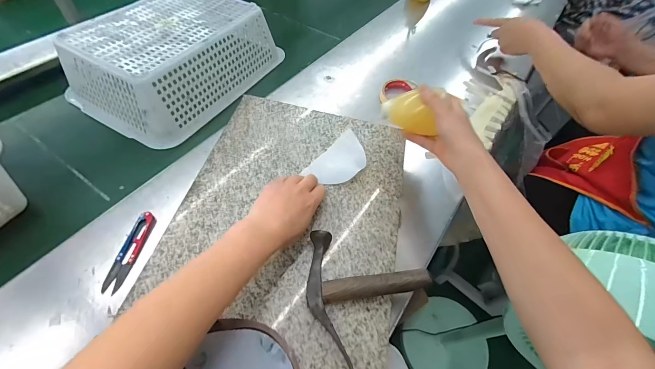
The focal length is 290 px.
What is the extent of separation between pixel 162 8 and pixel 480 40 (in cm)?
74.3

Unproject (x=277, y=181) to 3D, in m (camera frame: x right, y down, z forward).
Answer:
(-0.063, -0.003, 0.370)

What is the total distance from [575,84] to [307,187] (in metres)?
0.533

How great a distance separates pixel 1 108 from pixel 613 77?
1072 mm

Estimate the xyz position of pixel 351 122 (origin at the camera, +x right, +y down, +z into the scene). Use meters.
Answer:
(0.043, -0.110, 0.518)

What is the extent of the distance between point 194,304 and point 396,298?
25.1 cm

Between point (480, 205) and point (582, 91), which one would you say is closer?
point (480, 205)

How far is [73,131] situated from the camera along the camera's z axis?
56.4 centimetres

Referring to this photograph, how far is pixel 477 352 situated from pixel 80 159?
1213mm

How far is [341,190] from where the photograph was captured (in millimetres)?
437

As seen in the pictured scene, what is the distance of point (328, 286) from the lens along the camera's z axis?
341mm

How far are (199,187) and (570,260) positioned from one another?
43.8 centimetres

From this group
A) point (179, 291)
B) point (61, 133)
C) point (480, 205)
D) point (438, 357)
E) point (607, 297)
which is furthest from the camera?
point (438, 357)

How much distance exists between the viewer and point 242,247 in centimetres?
26.1

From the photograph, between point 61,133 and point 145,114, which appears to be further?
point 61,133

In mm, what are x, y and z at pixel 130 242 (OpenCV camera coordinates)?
(-256, 76, 380)

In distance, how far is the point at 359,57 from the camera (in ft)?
2.247

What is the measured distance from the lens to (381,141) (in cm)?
49.9

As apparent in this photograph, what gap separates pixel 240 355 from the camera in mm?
298

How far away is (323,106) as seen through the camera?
0.557 meters

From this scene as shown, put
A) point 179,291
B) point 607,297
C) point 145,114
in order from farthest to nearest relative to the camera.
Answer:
point 145,114 → point 607,297 → point 179,291

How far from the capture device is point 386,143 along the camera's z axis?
0.498 metres

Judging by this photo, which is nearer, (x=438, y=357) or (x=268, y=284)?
(x=268, y=284)
